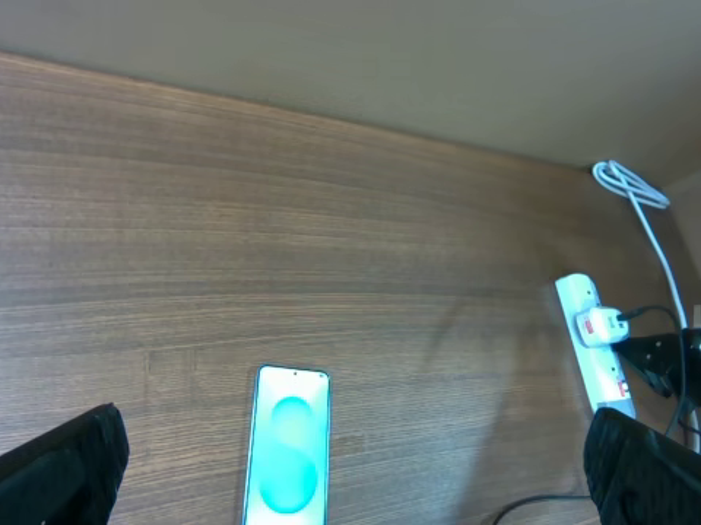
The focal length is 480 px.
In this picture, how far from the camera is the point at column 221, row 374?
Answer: approx. 41.3 cm
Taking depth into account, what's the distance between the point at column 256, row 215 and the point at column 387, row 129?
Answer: approx. 24.1 cm
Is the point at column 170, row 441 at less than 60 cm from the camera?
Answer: yes
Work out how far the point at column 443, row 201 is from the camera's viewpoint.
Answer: approx. 62.5 cm
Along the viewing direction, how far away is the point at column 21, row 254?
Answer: approx. 38.1 cm
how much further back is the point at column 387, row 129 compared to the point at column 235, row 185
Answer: approx. 13.8 cm
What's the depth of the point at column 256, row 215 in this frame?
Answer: approx. 49.0 cm
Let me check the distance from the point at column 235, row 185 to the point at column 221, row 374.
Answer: approx. 19.4 cm
